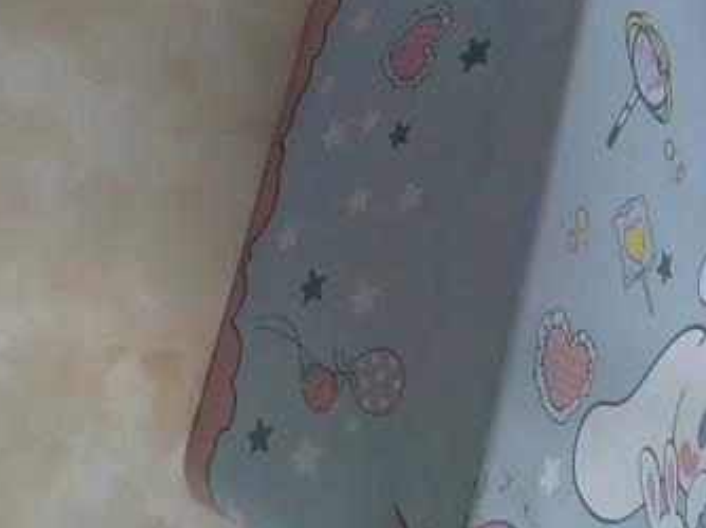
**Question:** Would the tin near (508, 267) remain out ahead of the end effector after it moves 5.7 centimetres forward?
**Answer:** no

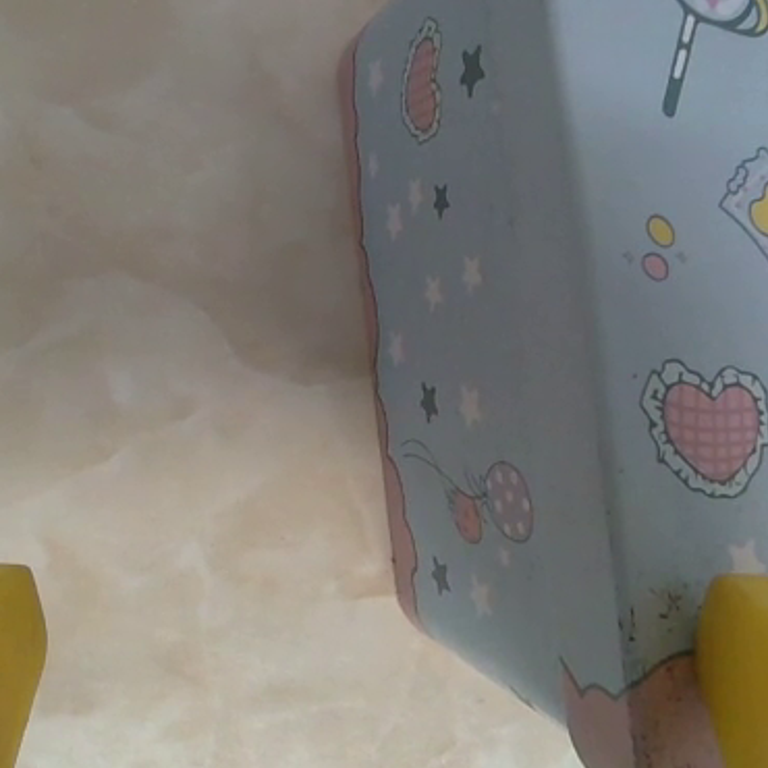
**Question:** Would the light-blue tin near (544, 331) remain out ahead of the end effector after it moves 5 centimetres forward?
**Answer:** no

